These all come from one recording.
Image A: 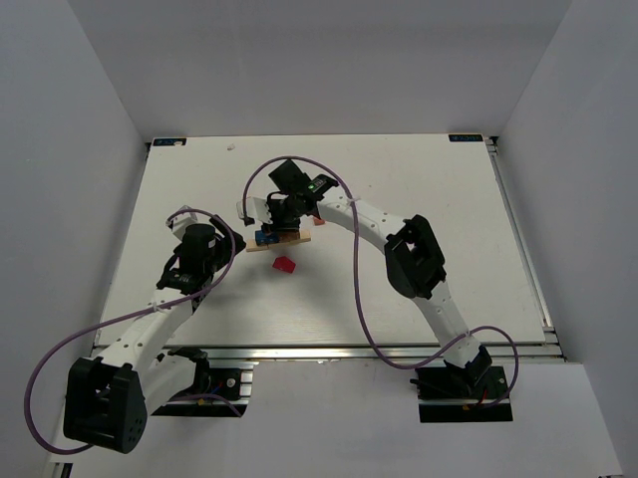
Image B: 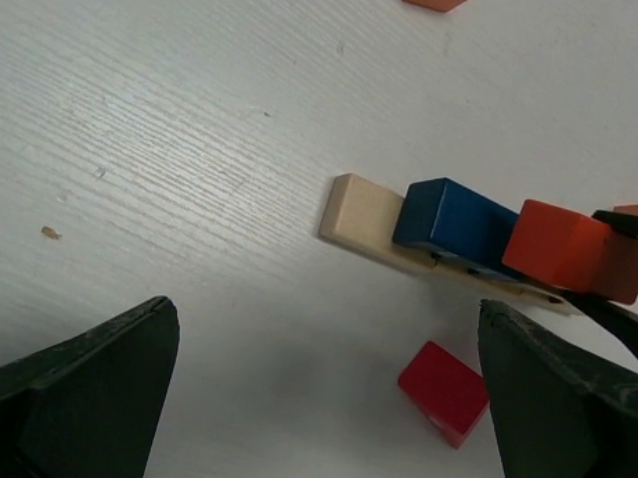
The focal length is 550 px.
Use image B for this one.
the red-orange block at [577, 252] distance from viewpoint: 21.1 centimetres
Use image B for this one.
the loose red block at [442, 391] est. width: 4.3 centimetres
